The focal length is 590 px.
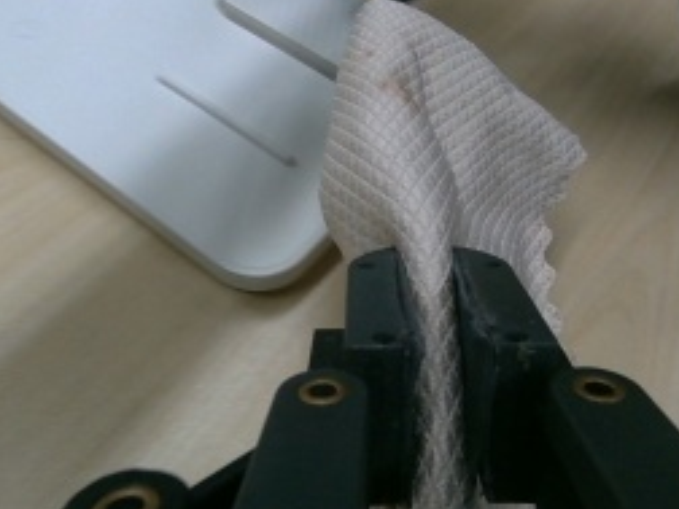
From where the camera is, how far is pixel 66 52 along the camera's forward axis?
19.3 centimetres

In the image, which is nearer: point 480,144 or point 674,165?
point 480,144

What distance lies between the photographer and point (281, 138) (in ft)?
0.591

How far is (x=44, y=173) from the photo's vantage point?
183 mm

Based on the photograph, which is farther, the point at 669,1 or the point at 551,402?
the point at 669,1

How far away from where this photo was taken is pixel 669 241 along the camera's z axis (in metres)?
0.194

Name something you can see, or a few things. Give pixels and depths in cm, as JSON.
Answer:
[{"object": "white waffle-weave cloth", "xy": [440, 162], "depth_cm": 11.9}]

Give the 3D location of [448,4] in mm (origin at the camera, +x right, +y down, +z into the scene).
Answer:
(49, -113, 260)

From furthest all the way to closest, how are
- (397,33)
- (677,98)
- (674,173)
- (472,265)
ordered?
1. (677,98)
2. (674,173)
3. (397,33)
4. (472,265)

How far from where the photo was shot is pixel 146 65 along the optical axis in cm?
19.3

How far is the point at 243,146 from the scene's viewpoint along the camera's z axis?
17.7 cm

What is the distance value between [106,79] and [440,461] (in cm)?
16.0

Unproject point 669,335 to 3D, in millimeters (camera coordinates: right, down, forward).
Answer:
(101, 25, 173)

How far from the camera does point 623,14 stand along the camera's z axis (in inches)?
10.74

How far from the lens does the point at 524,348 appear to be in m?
0.074

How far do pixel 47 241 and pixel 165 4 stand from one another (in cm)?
9.6

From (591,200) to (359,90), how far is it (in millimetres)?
115
